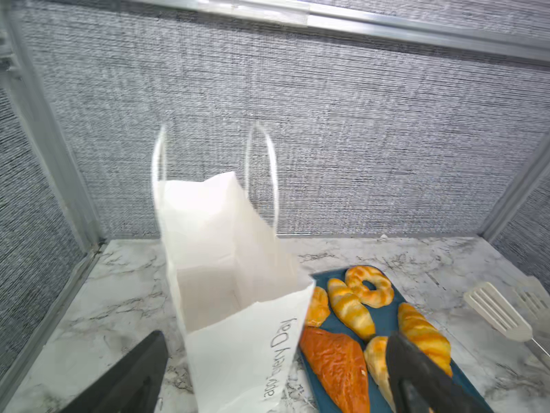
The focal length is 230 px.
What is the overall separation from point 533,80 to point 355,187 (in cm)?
45.4

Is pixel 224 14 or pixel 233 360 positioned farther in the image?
pixel 224 14

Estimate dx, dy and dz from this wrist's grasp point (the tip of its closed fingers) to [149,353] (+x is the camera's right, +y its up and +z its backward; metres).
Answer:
(-0.046, 0.002, 0.009)

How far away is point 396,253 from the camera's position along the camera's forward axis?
0.645 m

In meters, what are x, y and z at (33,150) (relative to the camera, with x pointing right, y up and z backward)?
(-0.470, 0.101, -0.447)

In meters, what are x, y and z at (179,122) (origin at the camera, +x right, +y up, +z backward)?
(-0.206, 0.170, -0.499)

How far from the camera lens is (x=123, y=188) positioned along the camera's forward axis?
559 mm

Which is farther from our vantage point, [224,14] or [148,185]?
[148,185]

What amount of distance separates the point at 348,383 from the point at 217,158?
0.486 meters

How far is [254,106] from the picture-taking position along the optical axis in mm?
505

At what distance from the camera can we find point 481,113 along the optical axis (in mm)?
581

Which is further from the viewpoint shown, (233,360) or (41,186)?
(41,186)

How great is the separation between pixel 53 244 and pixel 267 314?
0.565 m

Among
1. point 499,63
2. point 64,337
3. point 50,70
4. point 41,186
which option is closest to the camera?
point 64,337

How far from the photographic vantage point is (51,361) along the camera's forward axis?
362 mm

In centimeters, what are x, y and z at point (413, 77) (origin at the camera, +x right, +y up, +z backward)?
(30.7, 26.7, -51.6)

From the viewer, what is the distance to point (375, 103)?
537 mm

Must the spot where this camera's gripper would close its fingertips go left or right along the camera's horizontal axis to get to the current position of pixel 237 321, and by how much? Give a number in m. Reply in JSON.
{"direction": "left", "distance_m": 0.027}

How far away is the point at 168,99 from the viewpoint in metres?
0.473

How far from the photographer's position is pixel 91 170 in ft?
1.726

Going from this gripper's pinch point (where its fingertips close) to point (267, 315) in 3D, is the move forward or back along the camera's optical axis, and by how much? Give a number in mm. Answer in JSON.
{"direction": "forward", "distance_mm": 99}

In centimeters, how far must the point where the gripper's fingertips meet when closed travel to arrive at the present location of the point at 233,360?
14.0

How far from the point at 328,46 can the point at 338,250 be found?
449mm

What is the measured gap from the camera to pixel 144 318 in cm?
43.2

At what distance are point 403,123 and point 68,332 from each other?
807 millimetres

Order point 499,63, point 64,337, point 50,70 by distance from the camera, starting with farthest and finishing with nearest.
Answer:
1. point 499,63
2. point 50,70
3. point 64,337

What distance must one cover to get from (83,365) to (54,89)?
462 millimetres
